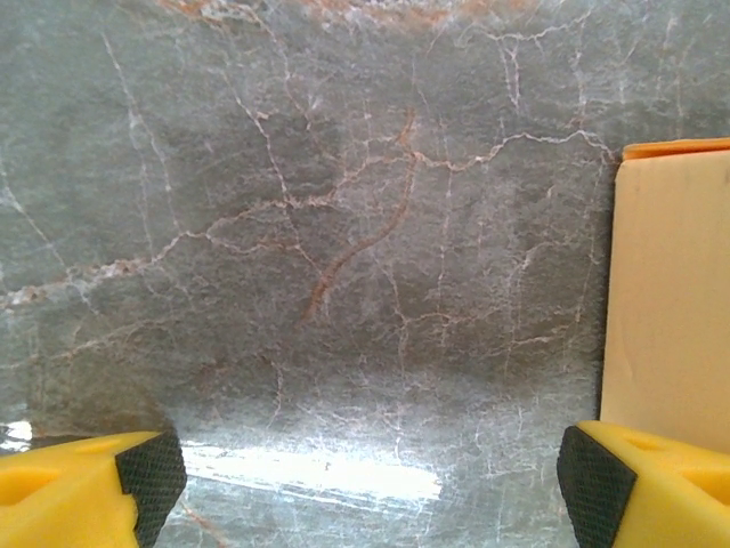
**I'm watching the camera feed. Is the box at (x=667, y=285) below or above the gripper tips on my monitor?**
above

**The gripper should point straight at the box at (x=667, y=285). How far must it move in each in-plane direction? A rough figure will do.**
2 inches to the right and 1 inch up

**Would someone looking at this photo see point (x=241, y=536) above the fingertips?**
no

